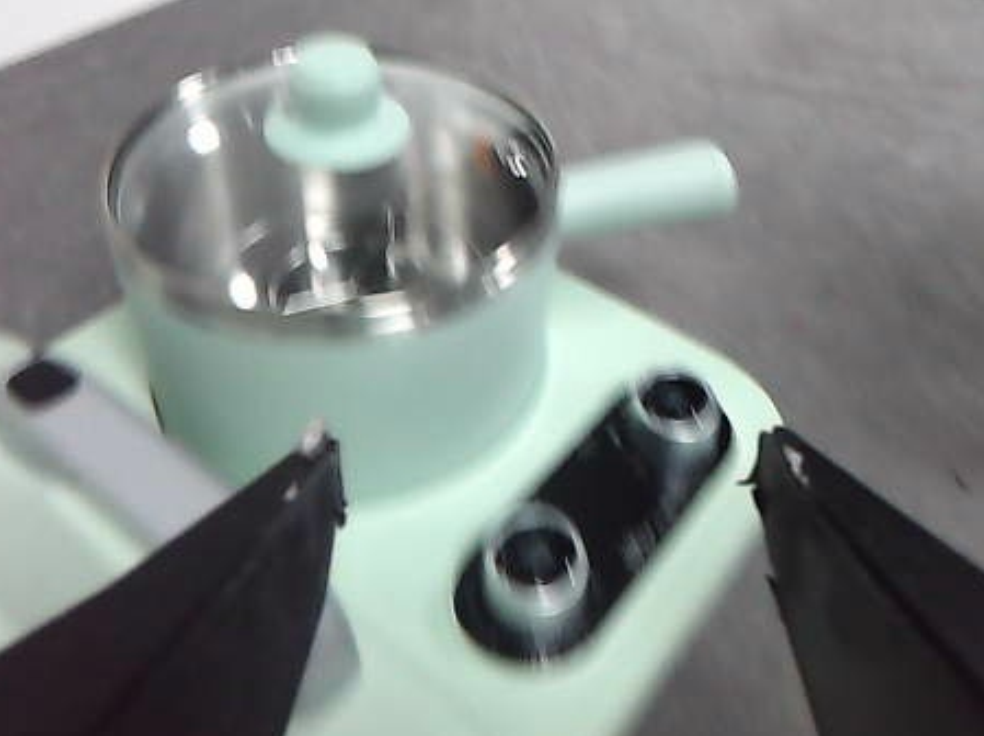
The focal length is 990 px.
Relative to the TCP, is the lid at (375,169) off to the right? Return a boolean.
false
which way to nudge the arm for the mint-green knob at (338,119), left or right
From what I can see, left.
Would a 40 centimetres advance of the TCP along its approach vector fall short of the lid at (375,169)? Return a boolean.
false
How far is it, along the gripper's heading, from the fingertips to the mint-green knob at (338,119)?
About 21.4 centimetres along the axis.
